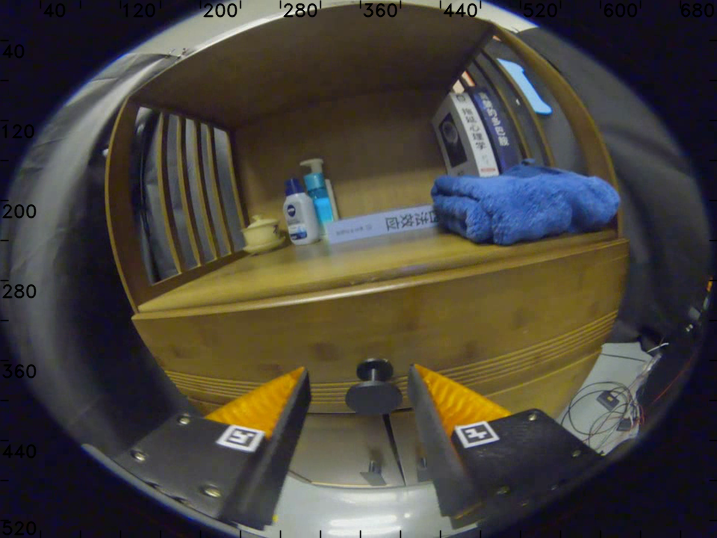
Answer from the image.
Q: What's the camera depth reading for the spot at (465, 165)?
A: 361 millimetres
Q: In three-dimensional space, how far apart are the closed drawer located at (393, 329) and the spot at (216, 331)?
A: 154 millimetres
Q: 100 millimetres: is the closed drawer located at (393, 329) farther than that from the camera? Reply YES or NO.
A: YES
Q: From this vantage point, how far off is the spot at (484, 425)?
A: 61 millimetres
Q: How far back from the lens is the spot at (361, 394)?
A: 141 millimetres
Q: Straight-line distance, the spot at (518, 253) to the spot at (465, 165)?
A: 287 millimetres
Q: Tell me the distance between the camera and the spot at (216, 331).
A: 186 millimetres
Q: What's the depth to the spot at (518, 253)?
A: 158 millimetres
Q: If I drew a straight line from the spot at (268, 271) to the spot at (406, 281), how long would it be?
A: 162 millimetres
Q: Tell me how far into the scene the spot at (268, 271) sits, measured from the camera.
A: 258 millimetres
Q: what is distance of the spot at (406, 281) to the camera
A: 164 millimetres
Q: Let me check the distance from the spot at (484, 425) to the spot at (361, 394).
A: 96 millimetres
